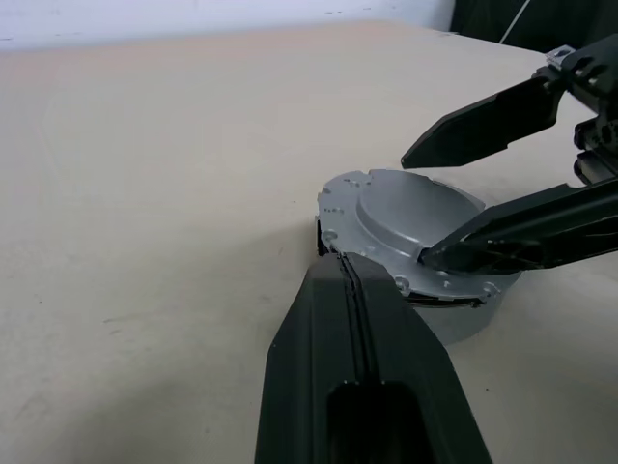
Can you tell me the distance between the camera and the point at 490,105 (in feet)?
0.580

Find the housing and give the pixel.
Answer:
(463, 319)

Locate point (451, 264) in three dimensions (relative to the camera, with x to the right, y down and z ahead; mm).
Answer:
(50, 11, 134)

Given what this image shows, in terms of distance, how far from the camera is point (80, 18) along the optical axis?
19.85 inches

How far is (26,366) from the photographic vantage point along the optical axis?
0.460 feet

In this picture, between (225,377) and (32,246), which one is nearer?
(225,377)

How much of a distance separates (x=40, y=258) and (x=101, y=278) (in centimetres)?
3.8

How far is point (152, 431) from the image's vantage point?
4.84 inches

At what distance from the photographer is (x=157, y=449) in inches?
4.66

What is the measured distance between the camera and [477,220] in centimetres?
12.8

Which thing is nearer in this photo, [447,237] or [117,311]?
[447,237]

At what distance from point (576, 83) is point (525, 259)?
0.280 ft

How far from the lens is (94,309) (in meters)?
0.162

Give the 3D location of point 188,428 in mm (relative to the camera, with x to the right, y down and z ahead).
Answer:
(-40, 64, 124)

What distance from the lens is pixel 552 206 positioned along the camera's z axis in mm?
115

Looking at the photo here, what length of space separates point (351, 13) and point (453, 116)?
714mm

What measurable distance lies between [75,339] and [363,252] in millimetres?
119

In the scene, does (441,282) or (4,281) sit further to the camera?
(4,281)
